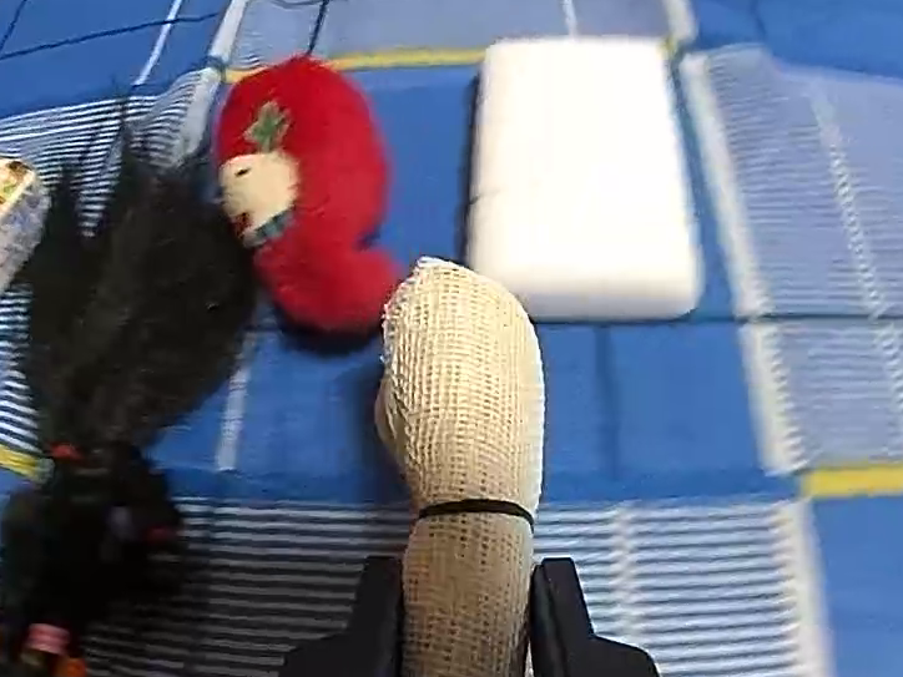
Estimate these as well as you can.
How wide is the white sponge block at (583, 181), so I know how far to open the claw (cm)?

It measures about 5.9 centimetres.

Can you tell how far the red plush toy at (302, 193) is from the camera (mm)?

It's 186 millimetres away.

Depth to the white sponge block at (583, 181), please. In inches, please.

About 7.8 inches.

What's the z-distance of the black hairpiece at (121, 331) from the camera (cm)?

Estimated at 17.4 centimetres.

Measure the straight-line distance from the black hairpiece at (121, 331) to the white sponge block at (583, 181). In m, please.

Around 0.125 metres.

